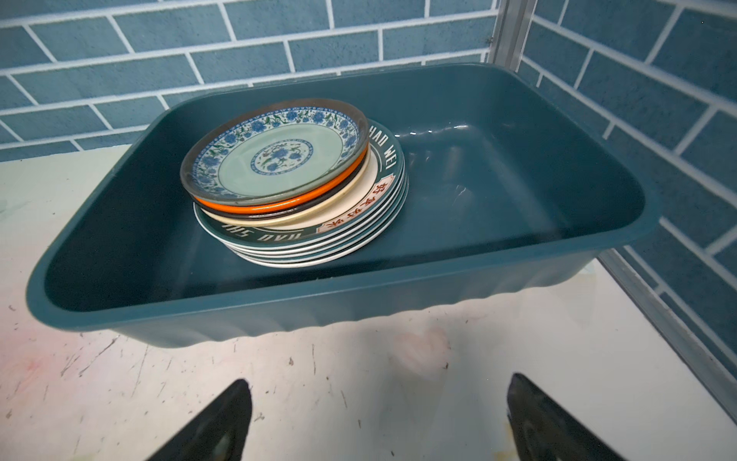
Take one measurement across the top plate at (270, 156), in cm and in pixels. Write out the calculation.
True size ≈ 15.0 cm
Edge pixels: (183, 185), (367, 121)
Apparent size = sqrt((367 - 183)^2 + (185 - 121)^2) = 195 px
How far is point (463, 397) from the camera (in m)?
0.153
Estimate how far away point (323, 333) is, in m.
0.182
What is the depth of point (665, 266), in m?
0.227
